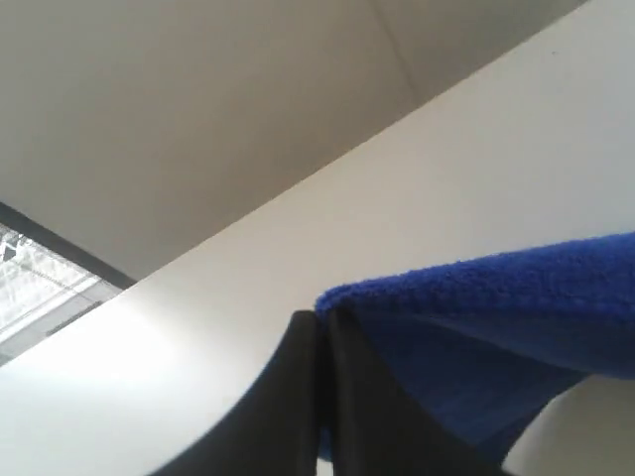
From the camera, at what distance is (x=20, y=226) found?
89.5cm

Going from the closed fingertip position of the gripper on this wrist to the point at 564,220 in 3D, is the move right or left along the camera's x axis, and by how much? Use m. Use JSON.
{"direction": "right", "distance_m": 0.203}

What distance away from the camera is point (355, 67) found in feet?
2.436

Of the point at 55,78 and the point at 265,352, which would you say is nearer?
the point at 265,352

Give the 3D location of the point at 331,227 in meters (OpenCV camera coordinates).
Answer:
(0.018, 0.013, 0.533)

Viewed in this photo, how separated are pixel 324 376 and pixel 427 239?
0.376m

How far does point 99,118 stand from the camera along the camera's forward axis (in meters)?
0.748

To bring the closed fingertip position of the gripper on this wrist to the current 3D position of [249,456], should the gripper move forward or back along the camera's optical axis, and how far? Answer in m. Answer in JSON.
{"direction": "back", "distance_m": 0.057}

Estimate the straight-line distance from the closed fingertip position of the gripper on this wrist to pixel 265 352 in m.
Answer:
0.379

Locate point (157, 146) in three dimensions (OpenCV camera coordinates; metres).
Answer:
(-0.258, -0.113, 0.796)

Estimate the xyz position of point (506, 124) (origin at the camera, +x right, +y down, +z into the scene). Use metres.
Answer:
(0.191, -0.092, 0.493)

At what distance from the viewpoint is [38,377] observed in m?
0.631

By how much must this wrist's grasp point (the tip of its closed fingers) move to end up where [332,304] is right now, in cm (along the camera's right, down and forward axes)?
(0.3, -1.0, 0.0)

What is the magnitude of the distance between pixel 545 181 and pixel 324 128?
439mm

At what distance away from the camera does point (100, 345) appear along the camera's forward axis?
0.609 m

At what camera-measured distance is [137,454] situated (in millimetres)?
485

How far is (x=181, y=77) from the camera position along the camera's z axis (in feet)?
2.361

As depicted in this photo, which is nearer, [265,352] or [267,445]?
[267,445]

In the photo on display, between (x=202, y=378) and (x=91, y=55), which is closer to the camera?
(x=202, y=378)

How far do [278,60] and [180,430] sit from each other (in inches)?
19.90

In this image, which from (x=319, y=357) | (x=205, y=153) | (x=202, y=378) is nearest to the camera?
(x=319, y=357)

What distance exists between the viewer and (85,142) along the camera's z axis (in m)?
0.774

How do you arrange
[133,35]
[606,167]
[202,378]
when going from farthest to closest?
[133,35] → [202,378] → [606,167]

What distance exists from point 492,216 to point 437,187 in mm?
69

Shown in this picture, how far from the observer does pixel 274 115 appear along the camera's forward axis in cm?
78.4

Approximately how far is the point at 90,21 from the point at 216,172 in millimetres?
295

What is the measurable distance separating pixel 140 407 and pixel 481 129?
0.460m
